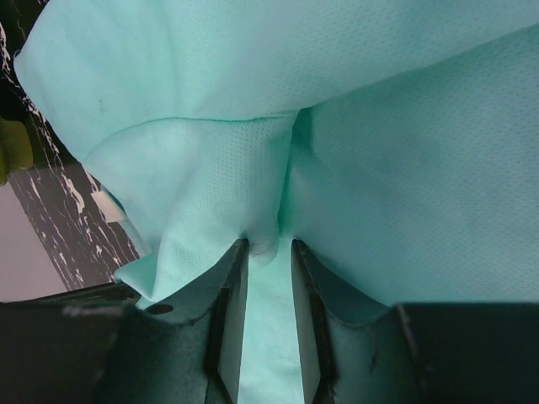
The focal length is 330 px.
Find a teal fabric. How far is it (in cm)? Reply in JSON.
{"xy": [365, 130], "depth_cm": 11.3}
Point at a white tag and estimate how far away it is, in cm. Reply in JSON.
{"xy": [111, 210], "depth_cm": 24.1}
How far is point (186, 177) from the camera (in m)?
0.159
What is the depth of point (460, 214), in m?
0.103
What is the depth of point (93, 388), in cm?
3.0
